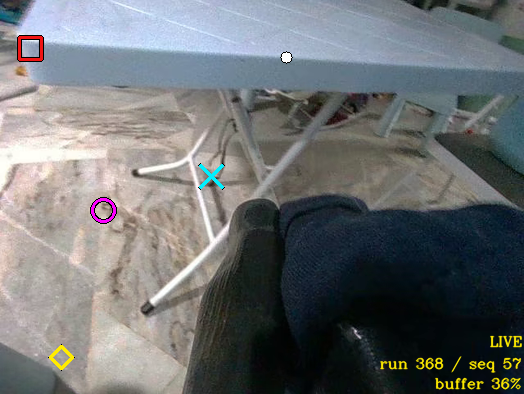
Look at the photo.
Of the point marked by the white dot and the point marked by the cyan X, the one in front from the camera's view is the point marked by the white dot.
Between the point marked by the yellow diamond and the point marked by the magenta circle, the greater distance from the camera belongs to the point marked by the magenta circle.
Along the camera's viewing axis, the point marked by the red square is 29.0 cm out.
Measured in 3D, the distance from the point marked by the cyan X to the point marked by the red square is 97.0 cm.
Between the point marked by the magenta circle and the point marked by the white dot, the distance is 89.2 cm.
